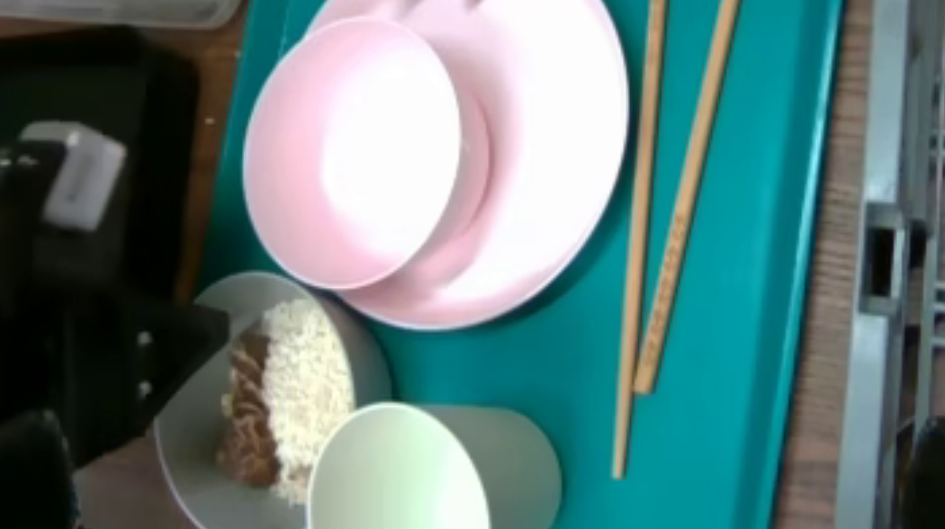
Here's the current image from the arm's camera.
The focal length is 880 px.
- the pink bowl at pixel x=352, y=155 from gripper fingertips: 334 mm
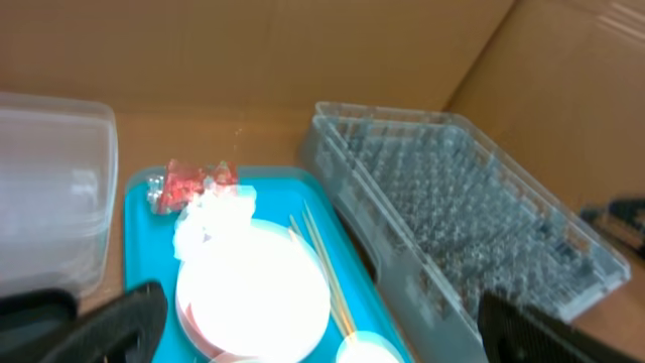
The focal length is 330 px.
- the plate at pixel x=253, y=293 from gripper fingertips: 341 mm
